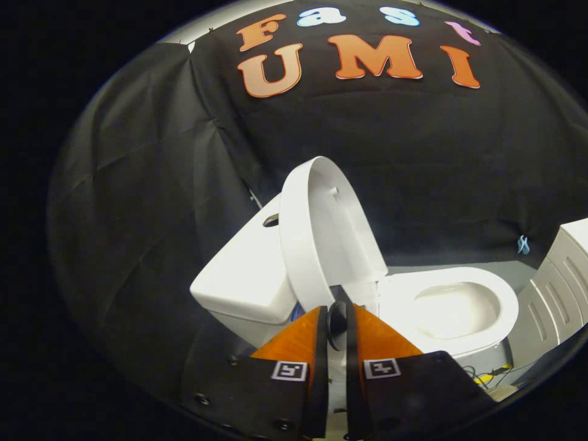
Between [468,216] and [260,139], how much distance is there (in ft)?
3.73

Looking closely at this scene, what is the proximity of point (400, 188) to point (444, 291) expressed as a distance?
0.56m

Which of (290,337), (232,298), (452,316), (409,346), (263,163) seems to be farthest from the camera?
(263,163)

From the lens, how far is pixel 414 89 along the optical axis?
0.51m

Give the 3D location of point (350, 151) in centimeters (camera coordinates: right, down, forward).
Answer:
(22.6, -34.1, 78.6)

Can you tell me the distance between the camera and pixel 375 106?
623mm

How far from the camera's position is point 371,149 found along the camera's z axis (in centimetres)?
74.5

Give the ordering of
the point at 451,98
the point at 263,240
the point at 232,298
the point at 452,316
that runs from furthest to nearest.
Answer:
1. the point at 451,98
2. the point at 452,316
3. the point at 263,240
4. the point at 232,298

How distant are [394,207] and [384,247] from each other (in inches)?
12.28

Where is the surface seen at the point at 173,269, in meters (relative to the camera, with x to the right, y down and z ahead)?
(-0.492, 0.208, 0.666)

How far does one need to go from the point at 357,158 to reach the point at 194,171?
69.0cm

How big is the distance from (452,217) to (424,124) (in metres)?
0.55

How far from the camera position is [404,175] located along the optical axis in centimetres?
75.9

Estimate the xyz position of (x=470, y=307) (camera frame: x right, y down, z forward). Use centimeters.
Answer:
(52.1, 31.0, 37.7)

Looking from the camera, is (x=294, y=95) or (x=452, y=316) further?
(x=294, y=95)

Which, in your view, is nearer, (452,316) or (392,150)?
(452,316)

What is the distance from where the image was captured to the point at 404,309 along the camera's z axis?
38.0cm

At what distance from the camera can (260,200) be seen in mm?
1027

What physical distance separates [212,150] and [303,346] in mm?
901

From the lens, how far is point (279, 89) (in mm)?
694

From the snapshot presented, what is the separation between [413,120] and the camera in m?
0.60

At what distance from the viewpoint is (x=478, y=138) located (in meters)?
0.50
